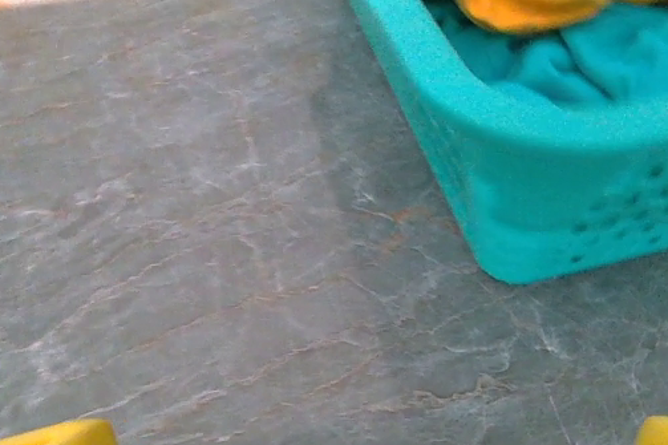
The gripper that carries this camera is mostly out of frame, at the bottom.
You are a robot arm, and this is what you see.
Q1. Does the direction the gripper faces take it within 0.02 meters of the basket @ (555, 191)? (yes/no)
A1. No.

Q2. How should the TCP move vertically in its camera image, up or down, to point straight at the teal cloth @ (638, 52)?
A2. up

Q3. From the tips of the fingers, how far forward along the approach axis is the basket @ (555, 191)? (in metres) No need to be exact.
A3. 0.06

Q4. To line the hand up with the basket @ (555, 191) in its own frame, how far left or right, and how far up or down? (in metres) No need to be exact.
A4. right: 0.05 / up: 0.03

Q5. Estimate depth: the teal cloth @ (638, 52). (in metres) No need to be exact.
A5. 0.17

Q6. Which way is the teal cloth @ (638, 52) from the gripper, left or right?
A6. right

